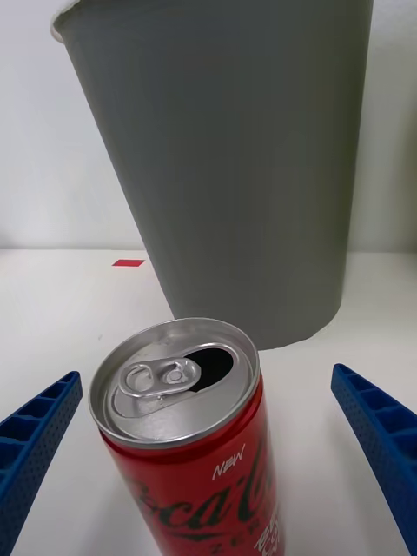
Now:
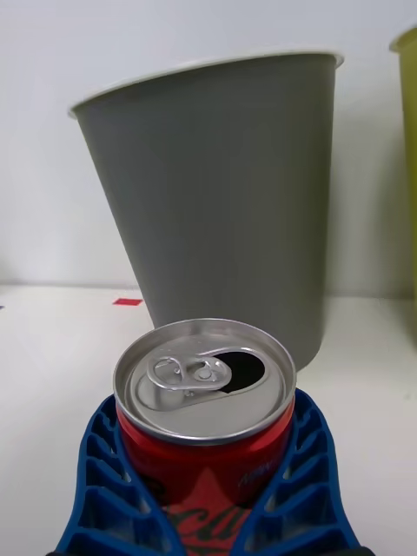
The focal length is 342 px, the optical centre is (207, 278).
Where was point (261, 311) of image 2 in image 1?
[282, 269]
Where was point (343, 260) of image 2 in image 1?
[365, 212]
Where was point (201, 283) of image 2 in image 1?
[214, 238]
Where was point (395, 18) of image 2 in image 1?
out of view
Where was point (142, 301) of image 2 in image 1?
[146, 260]
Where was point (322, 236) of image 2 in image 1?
[352, 183]
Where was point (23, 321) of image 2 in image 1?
[22, 284]
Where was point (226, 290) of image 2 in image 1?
[243, 246]
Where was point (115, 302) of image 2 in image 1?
[115, 264]
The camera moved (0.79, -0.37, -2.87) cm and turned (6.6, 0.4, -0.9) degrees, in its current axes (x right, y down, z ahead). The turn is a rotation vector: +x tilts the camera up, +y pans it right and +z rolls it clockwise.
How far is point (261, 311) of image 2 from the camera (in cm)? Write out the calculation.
Same point in image 1: (282, 269)
Lens distortion: small
Without the rotation = (282, 269) rotated by (-6.6, -0.4, 0.9) degrees = (280, 310)
Parallax in x = 280 - 261 = 19 px
Pixels from centre = 280 - 207 = 73 px
Depth = (focal length * move right - pixels from centre * move ahead) / parallax = (342 * 0.79 - 73 * (-2.87)) / 19 = (270.18 - (-209.51)) / 19 = 479.69 / 19 = 25.2 cm
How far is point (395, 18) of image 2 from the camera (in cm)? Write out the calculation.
Same point in image 1: out of view, so can't triangulate
Estimated depth ≈ 27.9 cm
